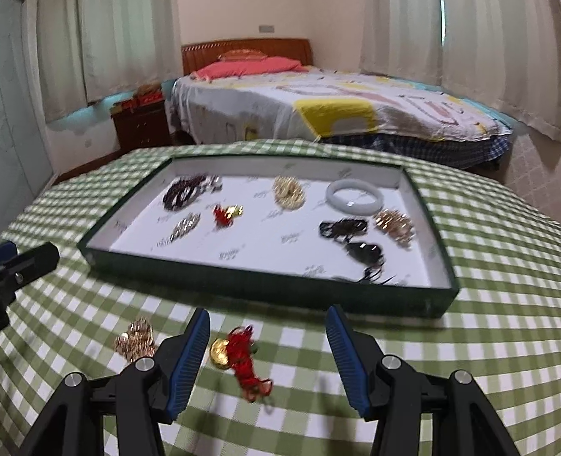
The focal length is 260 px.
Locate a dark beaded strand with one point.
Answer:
[184, 194]

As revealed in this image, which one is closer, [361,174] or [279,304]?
[279,304]

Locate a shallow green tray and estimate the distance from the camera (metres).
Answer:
(258, 283), 0.171 metres

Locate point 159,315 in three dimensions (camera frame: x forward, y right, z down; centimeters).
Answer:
(17.6, -9.3, 6.6)

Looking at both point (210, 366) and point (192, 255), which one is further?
point (192, 255)

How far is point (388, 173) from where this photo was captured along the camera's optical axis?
0.31m

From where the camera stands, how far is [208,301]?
188 mm

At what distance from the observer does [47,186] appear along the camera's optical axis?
1.58 meters

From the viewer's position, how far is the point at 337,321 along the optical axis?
9.8cm

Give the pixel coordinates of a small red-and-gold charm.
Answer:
[226,214]

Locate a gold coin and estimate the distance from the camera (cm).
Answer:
(241, 357), 14.1 cm

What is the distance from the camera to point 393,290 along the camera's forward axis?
15.2 centimetres

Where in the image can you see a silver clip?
(186, 226)

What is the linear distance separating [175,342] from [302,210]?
0.22 metres

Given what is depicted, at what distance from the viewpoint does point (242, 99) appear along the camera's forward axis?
715mm

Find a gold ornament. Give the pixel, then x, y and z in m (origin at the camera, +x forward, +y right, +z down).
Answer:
[135,338], at (0.154, -0.104, 0.078)

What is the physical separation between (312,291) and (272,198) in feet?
0.53

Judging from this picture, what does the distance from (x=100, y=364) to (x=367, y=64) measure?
2.35m

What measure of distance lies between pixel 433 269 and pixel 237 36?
9.012 ft

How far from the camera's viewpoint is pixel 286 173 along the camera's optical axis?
0.34 meters

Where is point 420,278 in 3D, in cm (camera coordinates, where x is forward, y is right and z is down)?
(19.8, 12.2, 4.1)

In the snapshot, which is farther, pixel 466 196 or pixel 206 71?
pixel 206 71

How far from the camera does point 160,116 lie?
5.969 feet
